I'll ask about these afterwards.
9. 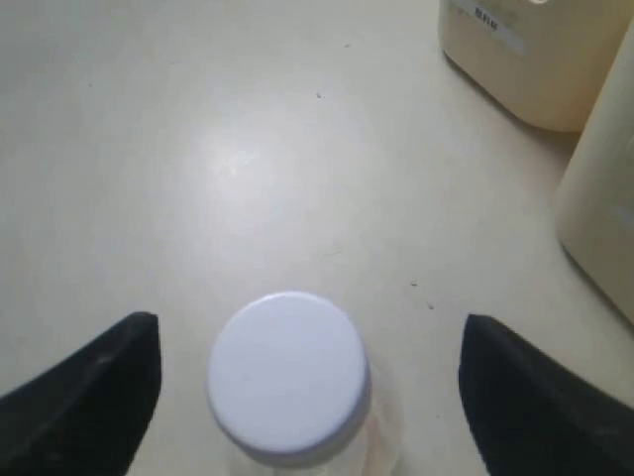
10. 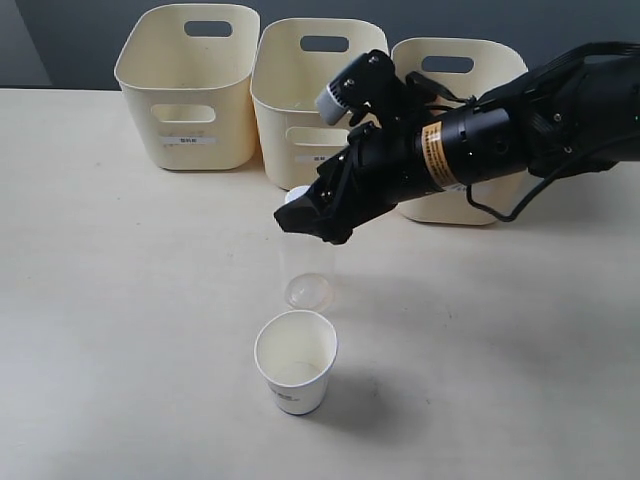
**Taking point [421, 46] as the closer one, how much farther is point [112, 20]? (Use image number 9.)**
6.9 centimetres.

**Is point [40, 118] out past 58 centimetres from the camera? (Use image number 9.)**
Nope.

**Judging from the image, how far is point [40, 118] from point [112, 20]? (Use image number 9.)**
12.9 centimetres.

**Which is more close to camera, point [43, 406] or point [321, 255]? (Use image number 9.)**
Point [43, 406].

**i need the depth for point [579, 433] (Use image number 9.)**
7.3 centimetres.

